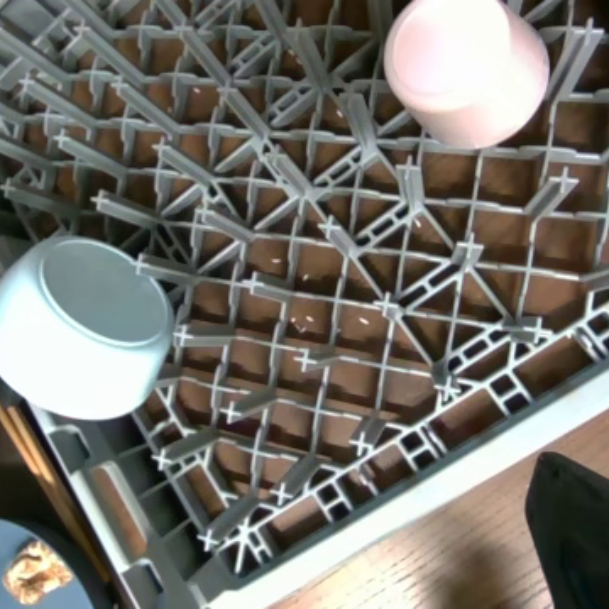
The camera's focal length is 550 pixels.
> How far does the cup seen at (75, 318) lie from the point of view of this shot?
About 296 millimeters from the camera.
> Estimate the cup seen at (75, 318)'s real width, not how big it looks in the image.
I'd estimate 107 millimeters.
